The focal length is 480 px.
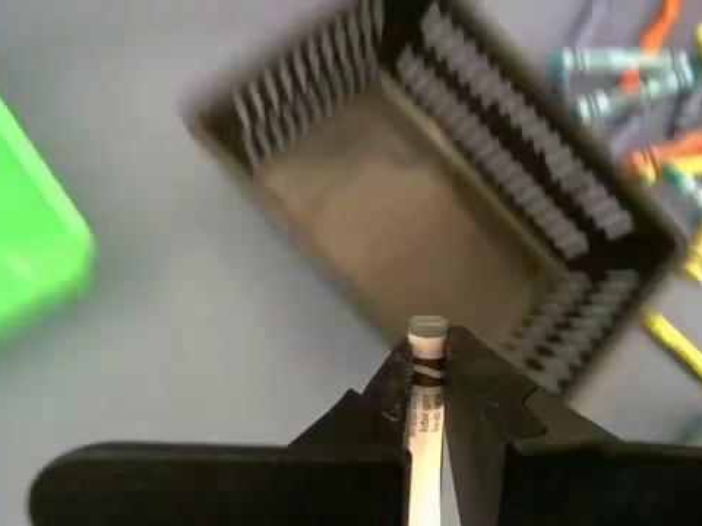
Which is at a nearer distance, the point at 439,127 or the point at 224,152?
the point at 224,152

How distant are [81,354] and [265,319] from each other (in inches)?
2.68

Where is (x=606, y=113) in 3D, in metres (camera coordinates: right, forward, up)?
(0.135, 0.245, 0.079)

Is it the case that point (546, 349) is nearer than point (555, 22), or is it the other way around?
point (546, 349)

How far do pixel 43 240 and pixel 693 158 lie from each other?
301 mm

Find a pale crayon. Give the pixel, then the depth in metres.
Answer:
[429, 383], 0.085 metres

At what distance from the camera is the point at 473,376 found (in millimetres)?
77

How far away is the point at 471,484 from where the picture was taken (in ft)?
0.209

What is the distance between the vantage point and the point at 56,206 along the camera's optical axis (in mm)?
128

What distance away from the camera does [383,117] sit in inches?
8.50

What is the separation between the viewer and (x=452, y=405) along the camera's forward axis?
75 millimetres

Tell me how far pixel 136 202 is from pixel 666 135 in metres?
0.264

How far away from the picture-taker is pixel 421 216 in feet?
0.689

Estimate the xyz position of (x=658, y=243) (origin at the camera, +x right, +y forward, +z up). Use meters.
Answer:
(0.118, 0.178, 0.008)

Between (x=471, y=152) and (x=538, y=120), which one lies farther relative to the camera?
(x=471, y=152)

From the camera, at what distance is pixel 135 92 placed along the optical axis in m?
0.199

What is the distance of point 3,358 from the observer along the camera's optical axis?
0.171 meters

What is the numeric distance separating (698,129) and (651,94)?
3.2 centimetres

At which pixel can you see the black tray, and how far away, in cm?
(430, 190), 21.4 cm
